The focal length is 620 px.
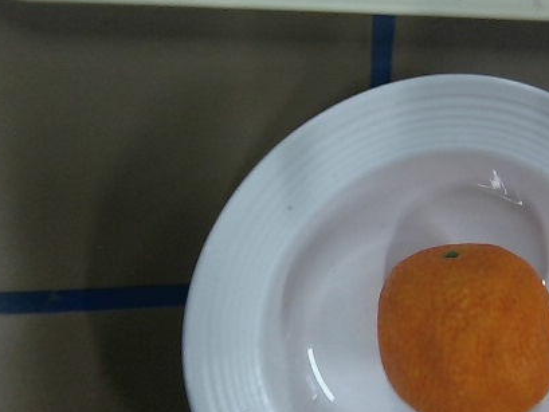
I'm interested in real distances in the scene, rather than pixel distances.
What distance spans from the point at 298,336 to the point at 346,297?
1.22 inches

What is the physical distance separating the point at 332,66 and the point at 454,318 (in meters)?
0.13

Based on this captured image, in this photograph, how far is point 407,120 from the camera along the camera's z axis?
267mm

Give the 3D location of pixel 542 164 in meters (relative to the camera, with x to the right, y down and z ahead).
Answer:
(0.126, -0.020, 0.283)

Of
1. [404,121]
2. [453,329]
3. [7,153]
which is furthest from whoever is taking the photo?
[7,153]

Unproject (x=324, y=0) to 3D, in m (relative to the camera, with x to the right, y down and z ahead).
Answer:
(0.023, -0.094, 0.285)

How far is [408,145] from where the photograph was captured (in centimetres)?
27.2

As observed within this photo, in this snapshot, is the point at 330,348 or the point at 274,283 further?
the point at 330,348

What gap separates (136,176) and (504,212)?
0.589ft

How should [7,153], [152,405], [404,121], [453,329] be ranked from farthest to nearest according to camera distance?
[152,405], [7,153], [404,121], [453,329]

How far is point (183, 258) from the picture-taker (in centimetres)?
30.1

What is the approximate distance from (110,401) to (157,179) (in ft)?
0.37

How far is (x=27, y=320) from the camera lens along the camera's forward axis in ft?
0.98

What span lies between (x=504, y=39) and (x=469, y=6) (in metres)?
0.03

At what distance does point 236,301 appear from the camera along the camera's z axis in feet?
0.91

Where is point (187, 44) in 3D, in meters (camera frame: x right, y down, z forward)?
(-0.039, -0.072, 0.285)

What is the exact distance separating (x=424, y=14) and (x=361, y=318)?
15.1 cm

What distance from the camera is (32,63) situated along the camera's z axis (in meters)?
0.28

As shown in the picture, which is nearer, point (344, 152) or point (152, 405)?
point (344, 152)

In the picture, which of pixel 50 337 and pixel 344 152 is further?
pixel 50 337

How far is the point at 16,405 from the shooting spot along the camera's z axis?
0.31 metres

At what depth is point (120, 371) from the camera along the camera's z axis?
308mm

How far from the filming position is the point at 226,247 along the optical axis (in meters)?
0.27
